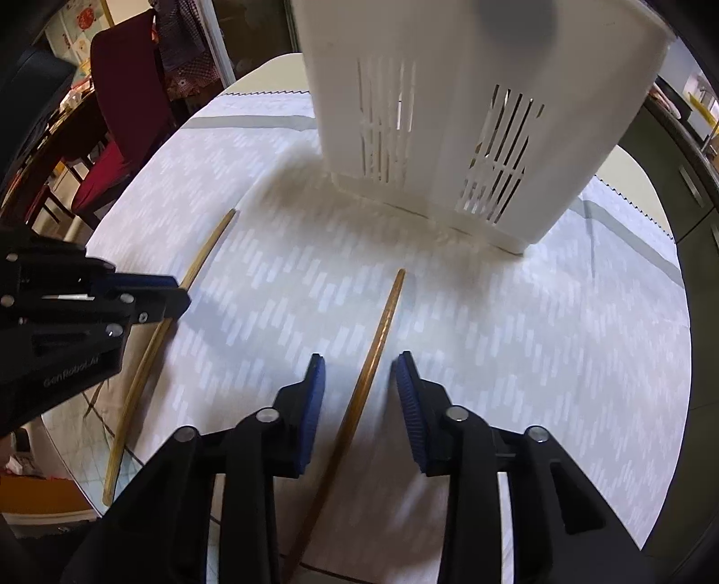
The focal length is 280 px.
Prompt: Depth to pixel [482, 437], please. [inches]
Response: 2.6 in

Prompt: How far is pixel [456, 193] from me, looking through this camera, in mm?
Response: 127 mm

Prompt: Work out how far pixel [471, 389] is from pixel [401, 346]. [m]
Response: 0.041 m

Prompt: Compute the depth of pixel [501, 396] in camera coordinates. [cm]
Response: 11.9 cm

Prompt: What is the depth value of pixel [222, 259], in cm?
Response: 15.6 cm

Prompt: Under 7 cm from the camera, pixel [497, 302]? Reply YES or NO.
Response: NO

